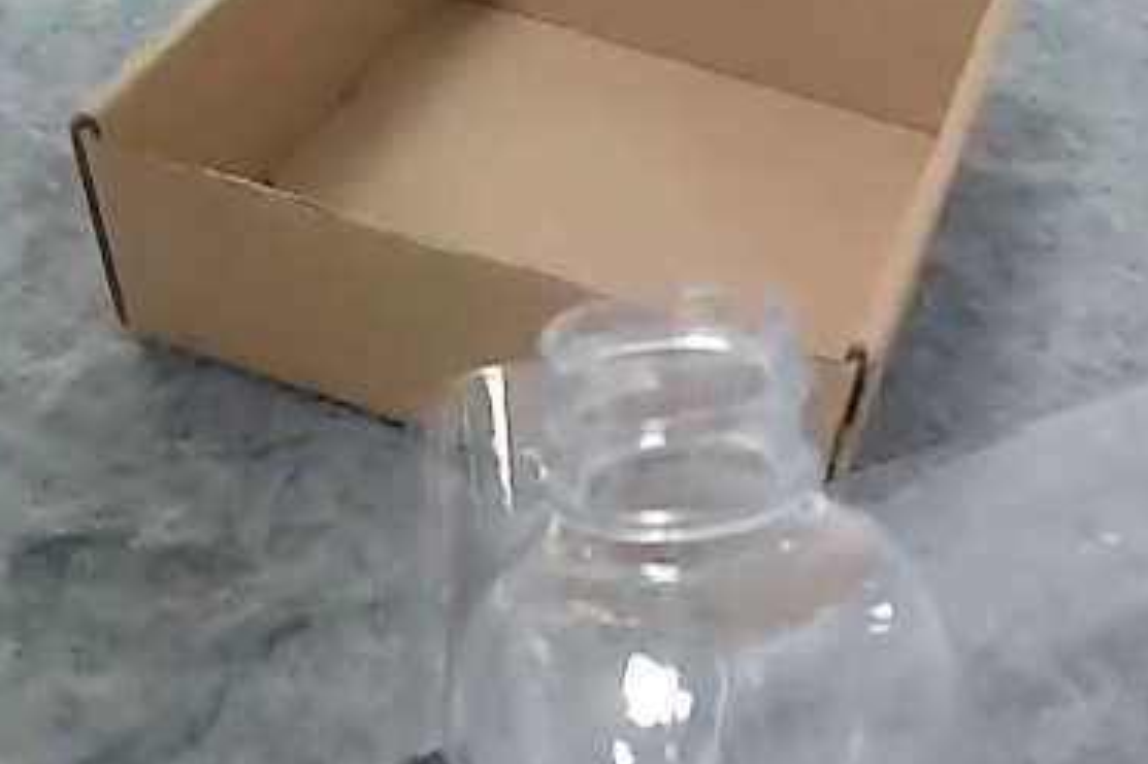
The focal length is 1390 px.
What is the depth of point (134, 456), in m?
0.27
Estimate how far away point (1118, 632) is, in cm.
26.3
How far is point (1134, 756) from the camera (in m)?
0.25
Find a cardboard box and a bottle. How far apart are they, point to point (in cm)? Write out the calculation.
Cardboard box: at (530, 72), depth ≈ 35.9 cm
Bottle: at (700, 682), depth ≈ 11.5 cm
Offset across the image ≈ 13.5 cm
Depth offset = 35.9 - 11.5 = 24.4 cm
Distance = √(offset across the image² + depth offset²) = √(13.5² + 24.4²) = 27.9 cm
